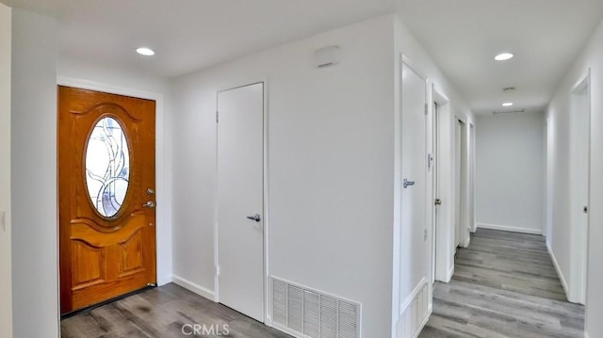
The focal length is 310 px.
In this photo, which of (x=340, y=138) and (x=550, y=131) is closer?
(x=340, y=138)

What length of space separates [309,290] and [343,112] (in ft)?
4.44

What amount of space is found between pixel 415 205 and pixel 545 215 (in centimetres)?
453

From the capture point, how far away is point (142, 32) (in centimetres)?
225

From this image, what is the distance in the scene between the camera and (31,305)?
74.7 inches

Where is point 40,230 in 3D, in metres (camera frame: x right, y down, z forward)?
(-1.66, 0.39, 1.94)

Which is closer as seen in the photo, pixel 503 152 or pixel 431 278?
pixel 431 278

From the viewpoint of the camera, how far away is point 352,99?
2.08 meters

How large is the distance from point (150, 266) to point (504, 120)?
6923 millimetres

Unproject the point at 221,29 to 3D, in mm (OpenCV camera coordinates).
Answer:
(-573, -1003, 2201)

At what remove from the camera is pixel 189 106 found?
337cm

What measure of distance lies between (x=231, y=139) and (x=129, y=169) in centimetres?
122

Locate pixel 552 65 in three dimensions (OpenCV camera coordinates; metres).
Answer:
(2.50, -1.03, 3.05)

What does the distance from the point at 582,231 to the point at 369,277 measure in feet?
7.96

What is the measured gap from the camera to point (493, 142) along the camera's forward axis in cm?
646

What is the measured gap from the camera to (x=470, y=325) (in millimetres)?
2652

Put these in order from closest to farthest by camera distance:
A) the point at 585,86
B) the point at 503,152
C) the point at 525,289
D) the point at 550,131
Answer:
the point at 585,86, the point at 525,289, the point at 550,131, the point at 503,152

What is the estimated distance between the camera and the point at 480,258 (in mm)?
4516

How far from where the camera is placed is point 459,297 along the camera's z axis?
322 cm

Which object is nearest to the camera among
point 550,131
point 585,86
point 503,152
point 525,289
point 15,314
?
point 15,314

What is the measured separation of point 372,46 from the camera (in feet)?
6.57

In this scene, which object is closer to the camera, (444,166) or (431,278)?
(431,278)

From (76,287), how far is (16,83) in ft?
6.41
